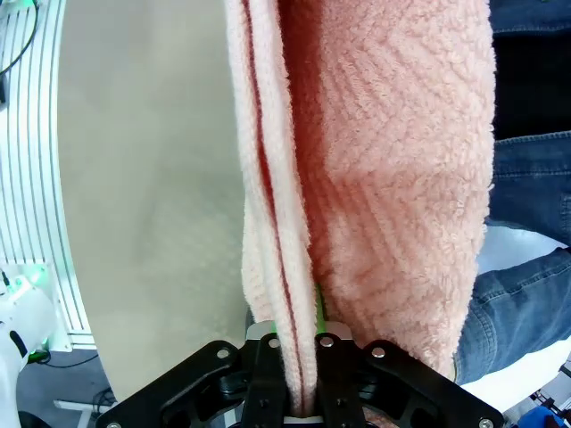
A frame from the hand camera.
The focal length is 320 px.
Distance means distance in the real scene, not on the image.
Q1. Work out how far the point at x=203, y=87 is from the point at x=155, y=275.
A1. 0.32 m

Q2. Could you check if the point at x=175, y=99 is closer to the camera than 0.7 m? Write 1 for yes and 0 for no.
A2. 1

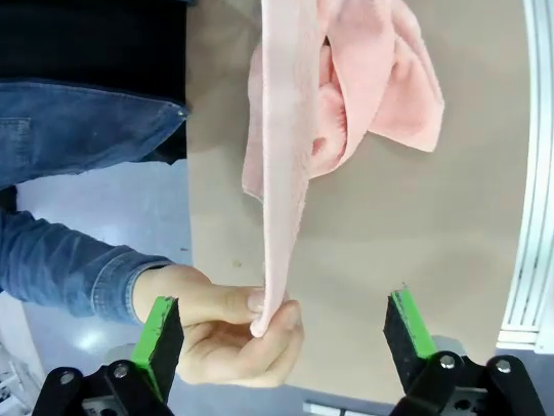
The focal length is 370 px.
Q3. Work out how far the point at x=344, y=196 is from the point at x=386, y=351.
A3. 0.30 m

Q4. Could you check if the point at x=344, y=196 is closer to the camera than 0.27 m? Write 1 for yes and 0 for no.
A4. 0

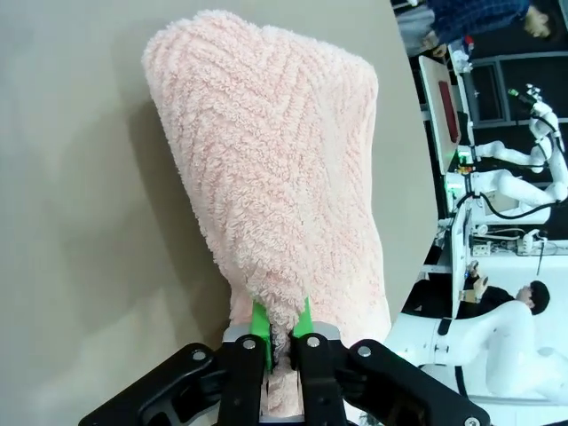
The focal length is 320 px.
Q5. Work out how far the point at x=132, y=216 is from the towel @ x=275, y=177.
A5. 0.08 m

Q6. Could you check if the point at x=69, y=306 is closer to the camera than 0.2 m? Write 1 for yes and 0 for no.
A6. 1

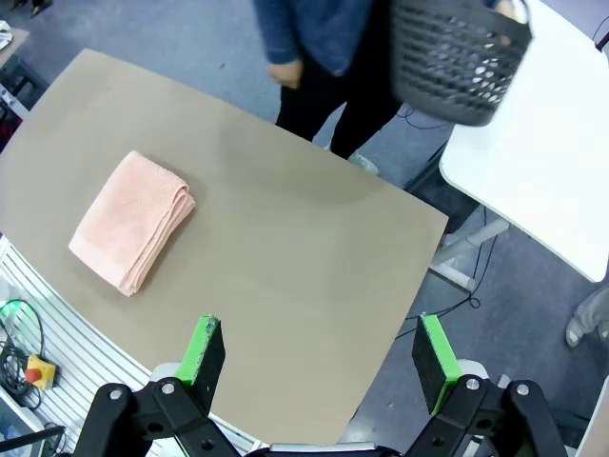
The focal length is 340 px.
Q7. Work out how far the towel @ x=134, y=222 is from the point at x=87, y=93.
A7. 0.50 m

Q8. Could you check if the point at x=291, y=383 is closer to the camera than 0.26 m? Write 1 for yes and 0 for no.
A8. 0

